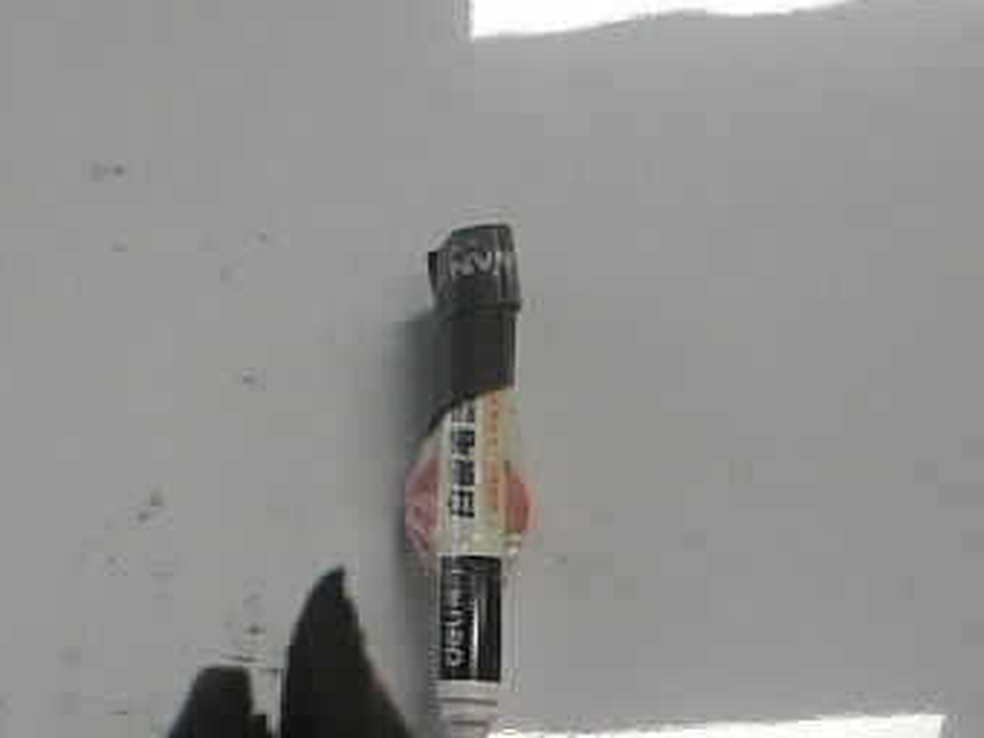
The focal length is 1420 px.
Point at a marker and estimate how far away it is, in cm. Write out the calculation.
Position in the image: (467, 484)
Edges: (410, 510), (525, 519)
Apparent span = √((525 - 410)² + (519 - 510)²) = 115 px
Physical span ≈ 2.7 cm
Distance from the camera = focal length · physical span / apparent span = 1420 · 2.7 / 115 = 33.3 cm
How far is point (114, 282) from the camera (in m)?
0.37
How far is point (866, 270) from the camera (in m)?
0.36
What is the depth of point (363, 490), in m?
0.35
